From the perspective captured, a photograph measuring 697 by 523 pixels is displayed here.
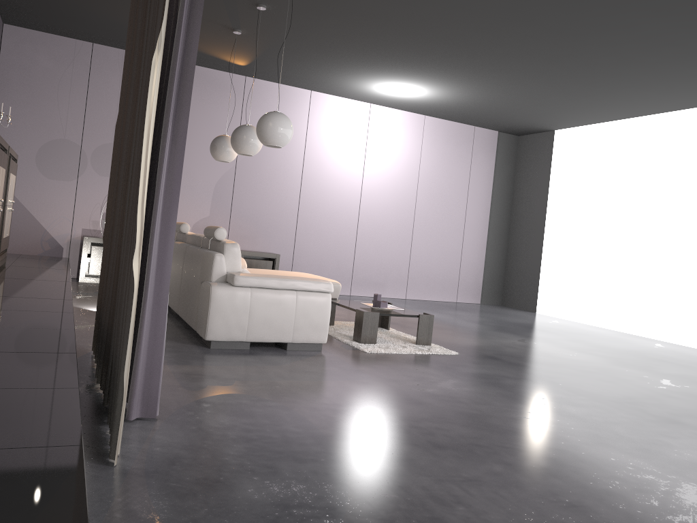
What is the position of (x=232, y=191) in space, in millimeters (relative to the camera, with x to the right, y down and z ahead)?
(-1634, -563, 8490)

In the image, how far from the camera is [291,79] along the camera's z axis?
27.6 ft

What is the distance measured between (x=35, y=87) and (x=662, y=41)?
699 cm

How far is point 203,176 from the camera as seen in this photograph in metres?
8.32

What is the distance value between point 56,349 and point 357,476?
4.27ft

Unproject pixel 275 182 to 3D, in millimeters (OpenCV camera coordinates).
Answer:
(-1062, -709, 8751)

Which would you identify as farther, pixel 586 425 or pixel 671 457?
pixel 586 425

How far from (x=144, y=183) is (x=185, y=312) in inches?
115

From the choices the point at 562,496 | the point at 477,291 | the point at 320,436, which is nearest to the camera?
the point at 562,496

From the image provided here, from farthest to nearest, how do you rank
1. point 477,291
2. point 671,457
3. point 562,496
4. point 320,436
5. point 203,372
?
point 477,291 > point 203,372 > point 671,457 > point 320,436 > point 562,496

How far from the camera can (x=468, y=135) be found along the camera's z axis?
33.4 feet

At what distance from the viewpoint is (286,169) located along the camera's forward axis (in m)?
8.82

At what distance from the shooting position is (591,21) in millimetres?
5305

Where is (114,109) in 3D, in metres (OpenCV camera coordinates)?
(-3.03, -1.58, 7.80)

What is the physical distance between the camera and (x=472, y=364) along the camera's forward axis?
15.4ft

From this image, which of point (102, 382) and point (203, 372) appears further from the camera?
point (203, 372)

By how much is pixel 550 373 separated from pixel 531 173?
6160 mm

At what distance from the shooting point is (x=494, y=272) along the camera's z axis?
10.5 meters

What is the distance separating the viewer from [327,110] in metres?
9.06

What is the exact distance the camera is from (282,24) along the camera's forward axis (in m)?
6.24

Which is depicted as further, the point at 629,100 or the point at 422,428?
the point at 629,100

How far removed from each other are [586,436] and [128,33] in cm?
349

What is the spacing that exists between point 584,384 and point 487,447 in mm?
1997
